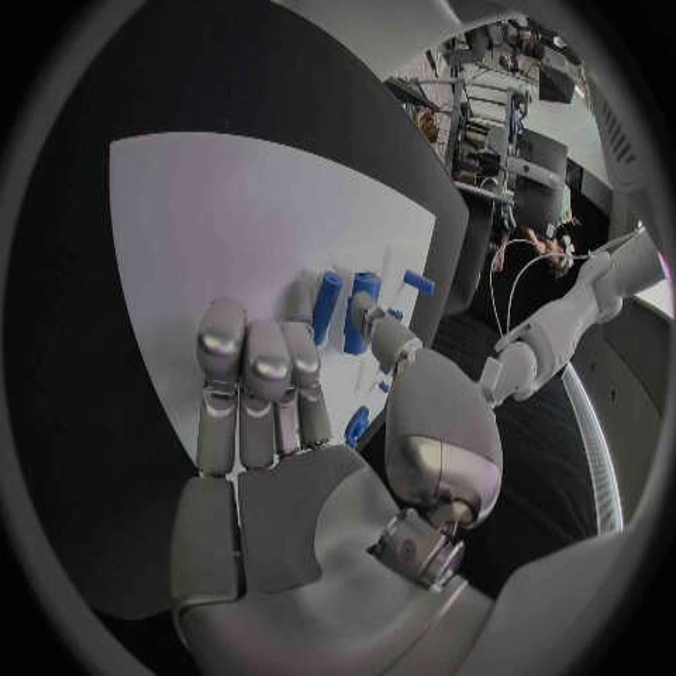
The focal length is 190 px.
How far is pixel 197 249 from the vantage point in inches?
3.27

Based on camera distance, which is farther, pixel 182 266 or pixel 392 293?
pixel 392 293

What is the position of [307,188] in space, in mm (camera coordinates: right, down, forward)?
(-17, -83, 116)

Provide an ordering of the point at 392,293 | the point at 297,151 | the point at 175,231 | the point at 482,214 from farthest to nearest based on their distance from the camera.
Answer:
the point at 482,214
the point at 392,293
the point at 297,151
the point at 175,231

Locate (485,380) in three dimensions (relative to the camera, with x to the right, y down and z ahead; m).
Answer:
(0.277, 0.065, 0.275)

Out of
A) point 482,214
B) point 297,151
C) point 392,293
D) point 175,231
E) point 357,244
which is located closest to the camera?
point 175,231

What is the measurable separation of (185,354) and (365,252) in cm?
17.2

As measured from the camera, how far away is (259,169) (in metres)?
0.089

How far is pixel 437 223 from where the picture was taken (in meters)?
0.307

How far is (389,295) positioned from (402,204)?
0.317 ft

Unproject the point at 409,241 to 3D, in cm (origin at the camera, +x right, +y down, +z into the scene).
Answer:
(10.9, -10.9, 24.5)

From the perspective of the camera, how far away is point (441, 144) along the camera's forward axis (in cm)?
78.7

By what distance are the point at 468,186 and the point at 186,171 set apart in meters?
1.274

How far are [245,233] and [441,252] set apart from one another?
1.431 ft

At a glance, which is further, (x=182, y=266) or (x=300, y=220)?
(x=300, y=220)

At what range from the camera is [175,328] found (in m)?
0.087

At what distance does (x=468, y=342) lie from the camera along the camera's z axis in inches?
71.44

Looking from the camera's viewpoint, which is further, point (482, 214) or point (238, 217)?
point (482, 214)

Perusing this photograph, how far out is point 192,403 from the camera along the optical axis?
0.361ft

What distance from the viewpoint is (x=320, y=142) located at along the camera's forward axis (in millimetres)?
107

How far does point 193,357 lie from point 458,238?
2.171ft

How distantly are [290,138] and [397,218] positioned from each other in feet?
0.509

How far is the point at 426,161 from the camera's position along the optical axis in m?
0.205
